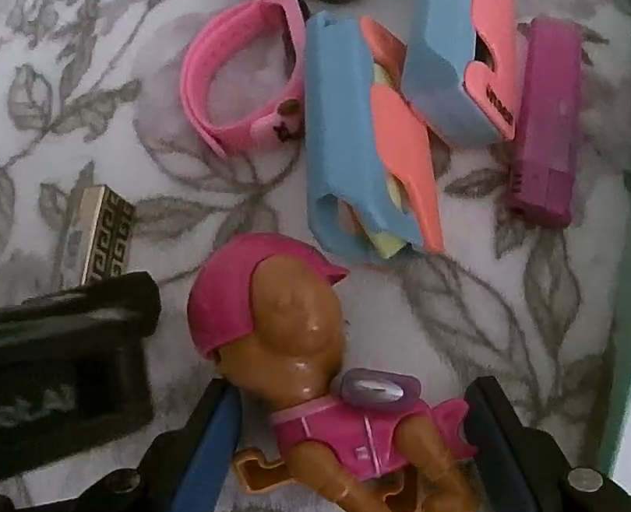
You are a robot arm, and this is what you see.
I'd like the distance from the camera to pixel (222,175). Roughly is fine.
15 centimeters

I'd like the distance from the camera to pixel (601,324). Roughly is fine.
12 centimeters

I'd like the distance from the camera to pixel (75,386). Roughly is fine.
7 centimeters

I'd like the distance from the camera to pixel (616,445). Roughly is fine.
8 centimeters

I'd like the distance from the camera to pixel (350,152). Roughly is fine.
11 centimeters

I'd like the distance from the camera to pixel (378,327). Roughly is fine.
13 centimeters

